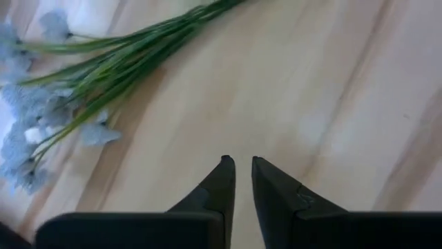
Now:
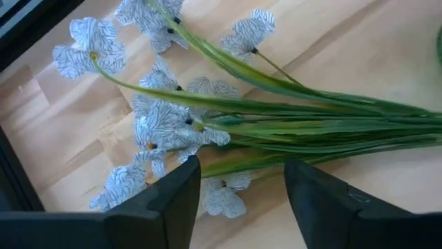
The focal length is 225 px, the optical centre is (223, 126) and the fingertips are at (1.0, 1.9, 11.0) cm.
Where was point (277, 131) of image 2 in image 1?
[101, 71]
